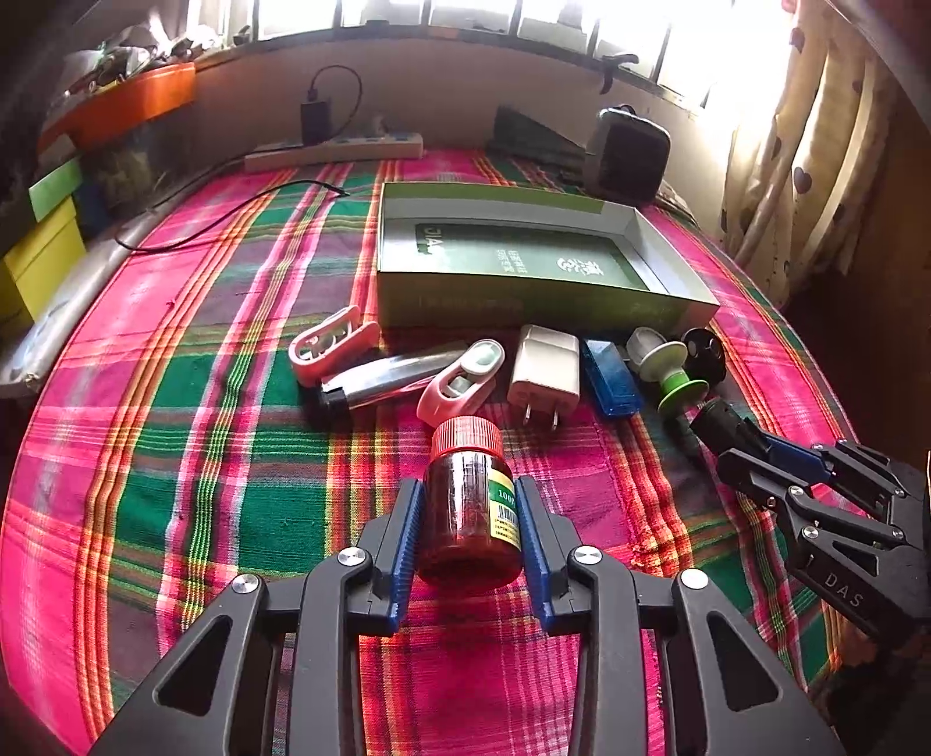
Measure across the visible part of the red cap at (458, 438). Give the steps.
Actual span ≈ 2.4 cm
Edge pixels: (432, 439), (501, 437)
Span in pixels = √((501 - 432)² + (439 - 437)²) = 69 px
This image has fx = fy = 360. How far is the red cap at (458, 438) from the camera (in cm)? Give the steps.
Depth = focal length · actual span / span in pixels = 360 · 2.4 / 69 = 12.5 cm
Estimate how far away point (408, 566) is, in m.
0.084
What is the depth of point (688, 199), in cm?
57.5
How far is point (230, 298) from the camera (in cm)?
19.8
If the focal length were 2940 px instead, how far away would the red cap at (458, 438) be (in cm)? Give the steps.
Depth = focal length · actual span / span in pixels = 2940 · 2.4 / 69 = 102.3 cm
